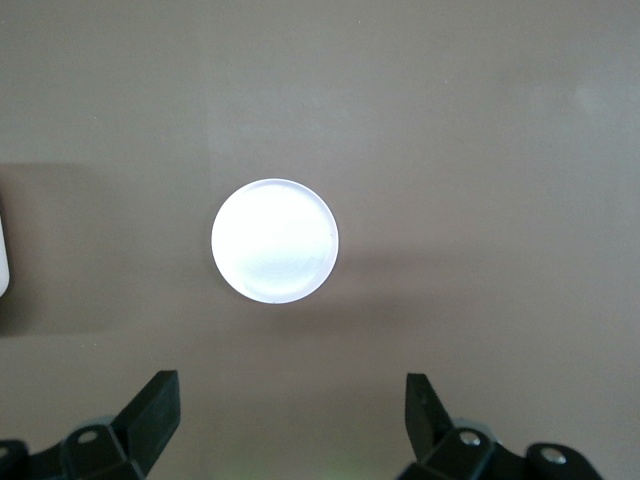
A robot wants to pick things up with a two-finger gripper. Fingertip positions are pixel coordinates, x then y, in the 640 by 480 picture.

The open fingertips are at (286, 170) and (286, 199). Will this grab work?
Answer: Yes

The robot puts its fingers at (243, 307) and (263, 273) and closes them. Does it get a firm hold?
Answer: Yes

